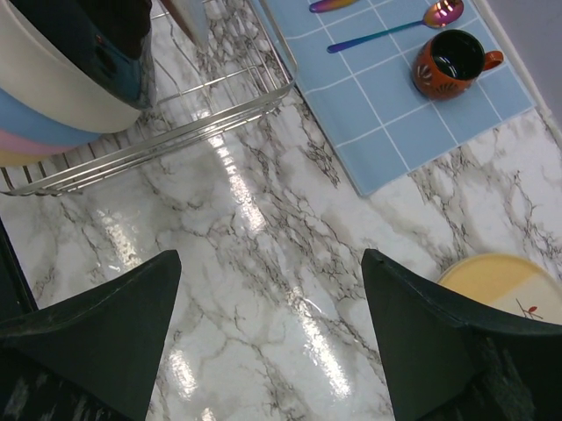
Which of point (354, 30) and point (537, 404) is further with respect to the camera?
point (354, 30)

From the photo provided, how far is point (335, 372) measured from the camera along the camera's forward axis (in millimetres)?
408

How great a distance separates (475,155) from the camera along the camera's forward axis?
476 millimetres

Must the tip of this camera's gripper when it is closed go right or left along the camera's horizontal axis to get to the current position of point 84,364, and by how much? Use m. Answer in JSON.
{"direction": "left", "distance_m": 0.041}

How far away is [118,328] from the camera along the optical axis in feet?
0.316

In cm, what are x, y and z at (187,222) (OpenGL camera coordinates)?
(-11.7, -1.2, -41.9)

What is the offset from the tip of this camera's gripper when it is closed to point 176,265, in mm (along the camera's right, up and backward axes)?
(-42, -4, -5)

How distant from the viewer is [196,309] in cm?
40.3

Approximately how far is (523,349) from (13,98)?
1.150 feet

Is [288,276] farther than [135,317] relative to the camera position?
Yes

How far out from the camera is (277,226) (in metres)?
0.430

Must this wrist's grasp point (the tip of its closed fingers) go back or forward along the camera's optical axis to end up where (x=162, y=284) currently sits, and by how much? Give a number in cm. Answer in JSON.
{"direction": "back", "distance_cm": 1.9}

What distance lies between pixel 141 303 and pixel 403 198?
402 millimetres

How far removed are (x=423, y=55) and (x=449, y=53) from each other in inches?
1.76

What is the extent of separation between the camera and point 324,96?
46.4 cm

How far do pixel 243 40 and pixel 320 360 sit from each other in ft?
1.401

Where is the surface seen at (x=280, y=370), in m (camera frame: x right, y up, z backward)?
(-0.003, -0.185, -0.402)

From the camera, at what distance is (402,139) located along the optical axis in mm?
467

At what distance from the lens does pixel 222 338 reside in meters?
0.401

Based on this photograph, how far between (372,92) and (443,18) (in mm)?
156

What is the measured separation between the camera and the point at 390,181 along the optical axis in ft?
1.492

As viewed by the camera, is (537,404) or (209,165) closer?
(537,404)

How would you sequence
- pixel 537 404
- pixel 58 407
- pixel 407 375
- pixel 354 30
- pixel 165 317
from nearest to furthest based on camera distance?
pixel 537 404 < pixel 58 407 < pixel 407 375 < pixel 165 317 < pixel 354 30

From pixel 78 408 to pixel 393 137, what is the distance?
0.459 m

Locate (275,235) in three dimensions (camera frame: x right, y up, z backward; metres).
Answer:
(-0.010, -0.029, -0.428)

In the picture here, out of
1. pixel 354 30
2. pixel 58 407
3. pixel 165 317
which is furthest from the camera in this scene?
pixel 354 30

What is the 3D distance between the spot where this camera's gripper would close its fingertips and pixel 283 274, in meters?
0.277
